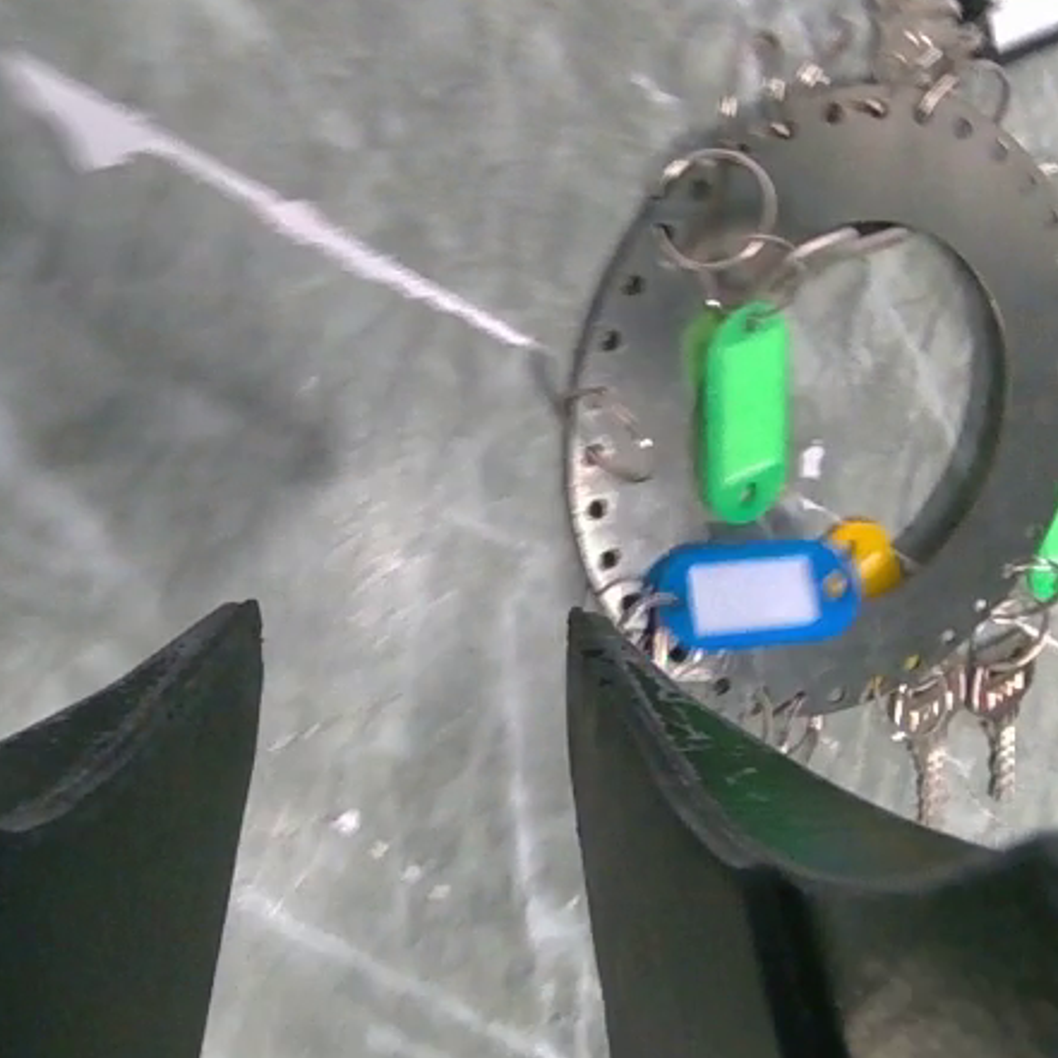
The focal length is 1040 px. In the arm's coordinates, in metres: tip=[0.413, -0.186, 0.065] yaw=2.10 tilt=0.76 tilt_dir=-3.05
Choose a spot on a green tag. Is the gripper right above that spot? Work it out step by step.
Green tag: pixel (744, 392)
Where the gripper would land: (329, 551)
Gap right in the image: about 0.086 m
Gap up in the image: about 0.028 m
Image right, in the arm's axes = (cos(yaw), sin(yaw)) = (cos(2.10), sin(2.10)) = (-0.505, 0.863)
Image up, in the arm's axes = (-sin(yaw), cos(yaw)) = (-0.863, -0.505)
Move = gap right * image right + gap up * image up = 0.086 * (-0.505, 0.863) + 0.028 * (-0.863, -0.505) = (-0.068, 0.060) m
New position = tip + move = (0.413, -0.186) + (-0.068, 0.060) = (0.345, -0.126) m
Distance to move = sqrt((-0.068)^2 + 0.060^2) = 0.091 m
Lined up (within 0.02 m)? 0.091 >= 0.02, so no
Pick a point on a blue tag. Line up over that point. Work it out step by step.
Blue tag: pixel (766, 596)
Where the gripper would land: (329, 551)
Gap right in the image: about 0.093 m
Gap up in the image: about -0.016 m
Image right, in the arm's axes = (cos(yaw), sin(yaw)) = (cos(2.10), sin(2.10)) = (-0.505, 0.863)
Image up, in the arm's axes = (-sin(yaw), cos(yaw)) = (-0.863, -0.505)
Move = gap right * image right + gap up * image up = 0.093 * (-0.505, 0.863) + (-0.016) * (-0.863, -0.505) = (-0.033, 0.088) m
New position = tip + move = (0.413, -0.186) + (-0.033, 0.088) = (0.380, -0.098) m
Distance to move = sqrt((-0.033)^2 + 0.088^2) = 0.094 m
Lined up already (within 0.02 m)? 0.094 >= 0.02, so no
